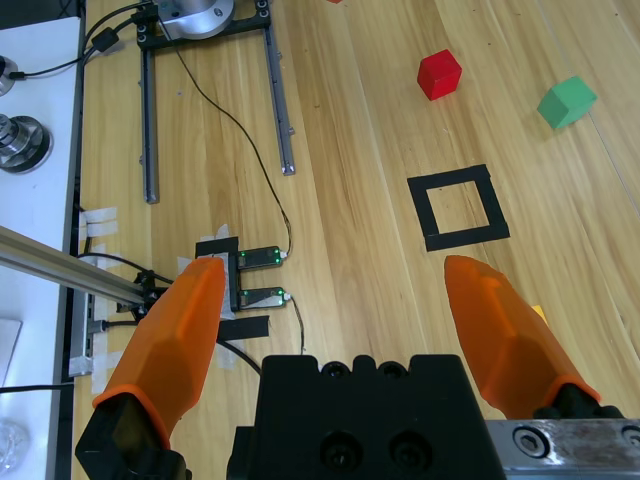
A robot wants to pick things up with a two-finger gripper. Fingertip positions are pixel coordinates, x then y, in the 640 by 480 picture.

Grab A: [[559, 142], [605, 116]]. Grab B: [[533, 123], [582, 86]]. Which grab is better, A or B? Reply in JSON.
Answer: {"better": "B", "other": "misses"}

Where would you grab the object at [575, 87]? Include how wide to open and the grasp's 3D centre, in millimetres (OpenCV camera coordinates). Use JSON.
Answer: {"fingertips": [[543, 88], [581, 131]], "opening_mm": 77, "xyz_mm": [315, -181, 506]}

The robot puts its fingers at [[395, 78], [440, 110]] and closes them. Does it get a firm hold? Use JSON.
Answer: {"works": false, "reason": "slips"}

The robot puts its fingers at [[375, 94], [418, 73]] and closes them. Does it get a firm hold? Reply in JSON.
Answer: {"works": false, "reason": "finger_hits_object"}

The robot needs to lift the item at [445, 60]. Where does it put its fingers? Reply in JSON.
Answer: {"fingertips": [[406, 69], [448, 104]]}

